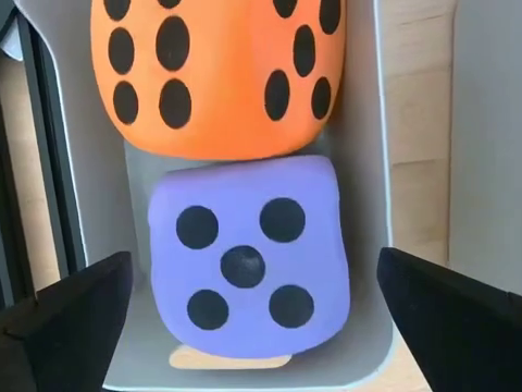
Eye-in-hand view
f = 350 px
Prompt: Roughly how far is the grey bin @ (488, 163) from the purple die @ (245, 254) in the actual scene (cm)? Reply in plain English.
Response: A straight line from the grey bin to the purple die @ (245, 254) would be 11.6 cm long.

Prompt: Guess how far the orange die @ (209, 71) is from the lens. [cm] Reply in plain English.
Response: In camera coordinates, the orange die @ (209, 71) has a depth of 10.9 cm.

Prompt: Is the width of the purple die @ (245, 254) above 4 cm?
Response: Yep

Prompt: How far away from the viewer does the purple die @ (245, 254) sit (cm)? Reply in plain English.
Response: Measured from the camera, the purple die @ (245, 254) is 12.8 cm away.

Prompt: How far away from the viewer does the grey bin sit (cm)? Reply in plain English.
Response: The photo places the grey bin at a depth of 15.2 cm.

